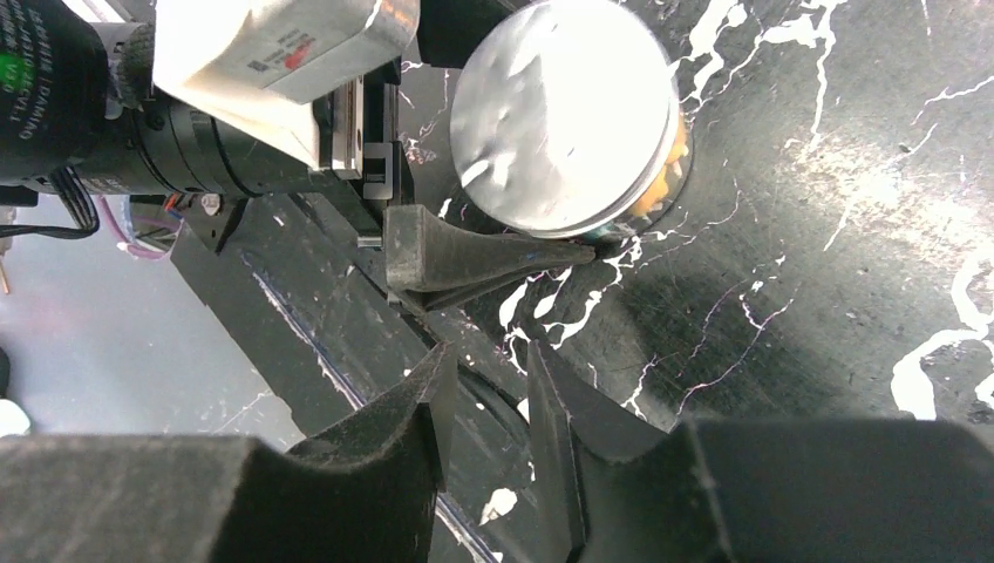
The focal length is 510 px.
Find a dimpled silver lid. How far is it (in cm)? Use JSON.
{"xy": [564, 110], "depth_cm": 17.7}
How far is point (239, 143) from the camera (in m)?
0.158
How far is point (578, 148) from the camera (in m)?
0.175
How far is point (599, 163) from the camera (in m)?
0.172
